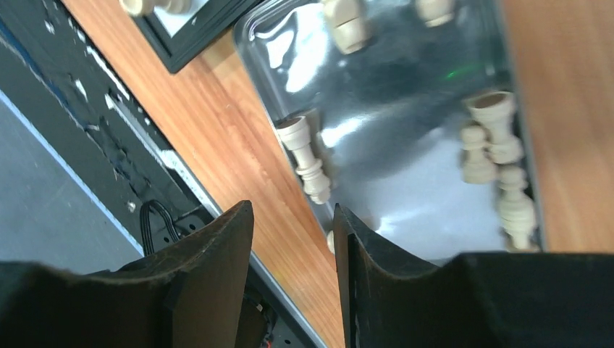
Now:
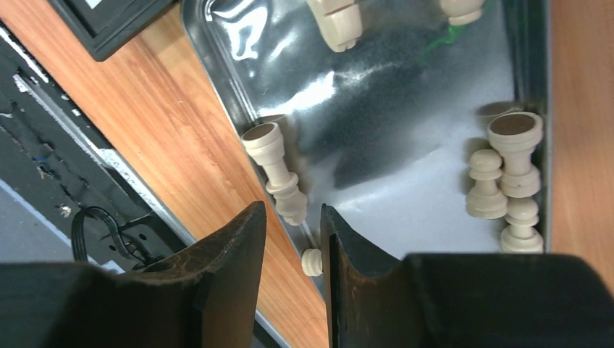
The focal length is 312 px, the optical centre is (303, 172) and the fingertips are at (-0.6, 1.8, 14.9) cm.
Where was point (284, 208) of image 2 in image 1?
[310, 188]
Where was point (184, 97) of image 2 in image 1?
[232, 101]
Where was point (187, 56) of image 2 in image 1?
[235, 68]
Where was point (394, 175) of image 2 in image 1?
[402, 156]
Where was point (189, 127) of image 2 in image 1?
[234, 127]
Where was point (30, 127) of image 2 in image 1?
[110, 136]
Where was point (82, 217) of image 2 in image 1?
[147, 209]
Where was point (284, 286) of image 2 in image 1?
[313, 271]
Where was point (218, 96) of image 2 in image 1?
[258, 97]
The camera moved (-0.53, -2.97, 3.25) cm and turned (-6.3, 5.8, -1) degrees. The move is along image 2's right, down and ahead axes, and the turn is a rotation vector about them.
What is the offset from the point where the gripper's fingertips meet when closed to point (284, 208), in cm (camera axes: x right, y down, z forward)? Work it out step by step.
Match in image 1: (310, 188)
Lens distortion: small
Corrected for the turn = (310, 188) rotated by (6.3, -5.8, 1) degrees = (278, 153)
Shift in y = 153 - 208 = -55 px
Pixels from centre = 153 - 172 = -19 px
Depth = (focal length * move down - pixels from centre * move ahead) / shift = (312 * (-2.97) - (-19) * 3.25) / (-55) = (-926.64 - (-61.75)) / (-55) = -864.89 / (-55) = 15.7 cm
Right of the camera = (x - centre x) * depth / focal length = (284 - 303) * 15.7 / 312 = -1.0 cm
Down from the camera = (y - centre y) * depth / focal length = (208 - 172) * 15.7 / 312 = 1.8 cm
From the fingertips = (right, down, depth) - fingertips = (-1.0, 1.8, 15.7) - (-0.6, 1.8, 14.9) = (-0.4, 0.0, 0.8) cm
Would the fingertips close on that exact spot? yes
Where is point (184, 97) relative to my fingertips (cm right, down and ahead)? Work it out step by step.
Match in image 1: (232, 101)
Lens distortion: small
Corrected for the turn = (232, 101) rotated by (6.3, -5.8, 1) degrees = (197, 60)
Shift in y = 60 - 97 = -37 px
Pixels from centre = 60 - 172 = -112 px
Depth = (focal length * move down - pixels from centre * move ahead) / shift = (312 * (-2.97) - (-112) * 3.25) / (-37) = (-926.64 - (-364)) / (-37) = -562.64 / (-37) = 15.2 cm
Right of the camera = (x - centre x) * depth / focal length = (184 - 303) * 15.2 / 312 = -5.8 cm
Down from the camera = (y - centre y) * depth / focal length = (97 - 172) * 15.2 / 312 = -3.7 cm
From the fingertips = (right, down, depth) - fingertips = (-5.8, -3.7, 15.2) - (-0.6, 1.8, 14.9) = (-5.2, -5.5, 0.3) cm
Would the fingertips close on that exact spot? no
